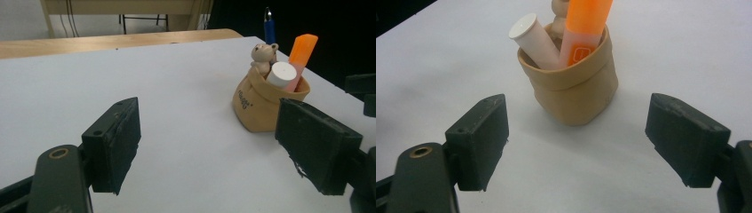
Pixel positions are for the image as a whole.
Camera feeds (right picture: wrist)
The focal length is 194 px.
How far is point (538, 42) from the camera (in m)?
0.151
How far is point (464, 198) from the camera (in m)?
0.171
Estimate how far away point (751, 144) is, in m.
0.064
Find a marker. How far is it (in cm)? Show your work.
Position in the image: (585, 30)
Endpoints: (564, 29), (600, 36)
Size in pixels = √((600 − 564)² + (36 − 29)²) = 37 px
True size ≈ 2.5 cm
Depth = focal length × true size / size in pixels = 194 × 2.5 / 37 = 13.1 cm
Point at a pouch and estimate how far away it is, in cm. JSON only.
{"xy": [575, 93], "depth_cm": 15.4}
